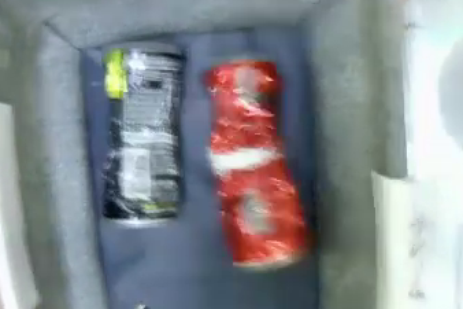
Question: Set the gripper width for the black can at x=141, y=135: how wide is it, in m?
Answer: 0.042 metres

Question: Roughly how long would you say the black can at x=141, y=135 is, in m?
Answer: 0.105 metres

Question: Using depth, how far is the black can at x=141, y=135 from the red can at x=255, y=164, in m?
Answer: 0.072 metres

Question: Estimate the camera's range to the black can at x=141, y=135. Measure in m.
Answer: 0.297 metres

